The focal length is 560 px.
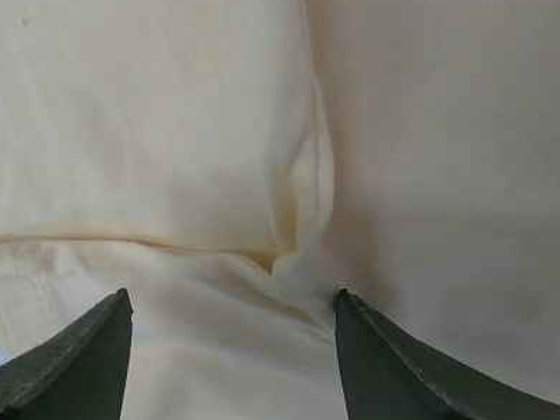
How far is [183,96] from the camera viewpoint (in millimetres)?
143

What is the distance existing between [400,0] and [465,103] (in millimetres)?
27

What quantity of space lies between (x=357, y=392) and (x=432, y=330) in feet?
0.158

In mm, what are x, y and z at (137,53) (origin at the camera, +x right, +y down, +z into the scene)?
(-36, -39, 140)

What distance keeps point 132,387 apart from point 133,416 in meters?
0.015

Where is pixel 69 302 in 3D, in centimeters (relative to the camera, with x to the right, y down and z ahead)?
(-7.0, 3.1, 18.0)

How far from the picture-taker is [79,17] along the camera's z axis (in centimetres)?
14.1

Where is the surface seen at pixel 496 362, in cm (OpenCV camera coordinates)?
(6.4, 4.5, 16.8)

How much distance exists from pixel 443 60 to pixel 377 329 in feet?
0.198

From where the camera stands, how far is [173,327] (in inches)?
6.95

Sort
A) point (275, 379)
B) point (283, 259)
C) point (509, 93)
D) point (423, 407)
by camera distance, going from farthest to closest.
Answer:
point (275, 379) > point (283, 259) > point (509, 93) > point (423, 407)

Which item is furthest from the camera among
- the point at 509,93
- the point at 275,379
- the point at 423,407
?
the point at 275,379

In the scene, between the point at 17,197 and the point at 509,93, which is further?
the point at 17,197

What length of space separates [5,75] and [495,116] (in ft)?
0.425

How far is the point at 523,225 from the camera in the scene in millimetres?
145

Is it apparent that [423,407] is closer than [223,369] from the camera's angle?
Yes

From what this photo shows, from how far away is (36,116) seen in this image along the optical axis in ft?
0.520

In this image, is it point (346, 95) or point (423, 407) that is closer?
point (423, 407)

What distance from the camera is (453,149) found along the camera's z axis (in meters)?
0.137

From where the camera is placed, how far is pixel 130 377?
0.636 feet

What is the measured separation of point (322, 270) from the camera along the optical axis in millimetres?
158

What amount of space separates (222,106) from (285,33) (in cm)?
2.5

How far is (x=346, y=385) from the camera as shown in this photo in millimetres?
142
